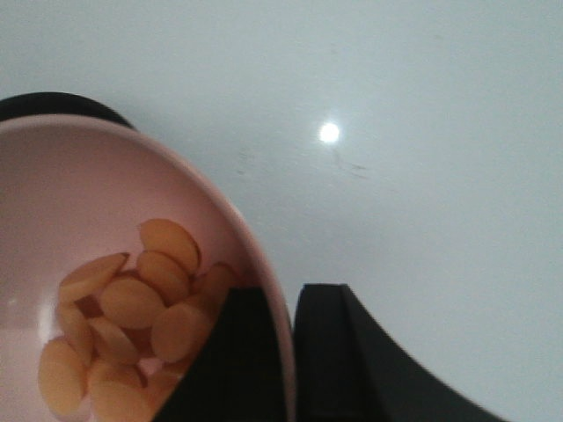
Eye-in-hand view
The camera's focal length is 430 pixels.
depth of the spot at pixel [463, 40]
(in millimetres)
That's 354 millimetres.

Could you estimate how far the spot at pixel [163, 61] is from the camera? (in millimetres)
It's 378 millimetres away.

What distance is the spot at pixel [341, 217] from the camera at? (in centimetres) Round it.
Around 31 centimetres.

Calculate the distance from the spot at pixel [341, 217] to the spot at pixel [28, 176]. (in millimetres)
Around 219 millimetres, point to point.

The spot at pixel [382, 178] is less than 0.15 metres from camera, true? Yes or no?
No.

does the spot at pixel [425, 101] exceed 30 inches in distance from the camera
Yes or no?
No.

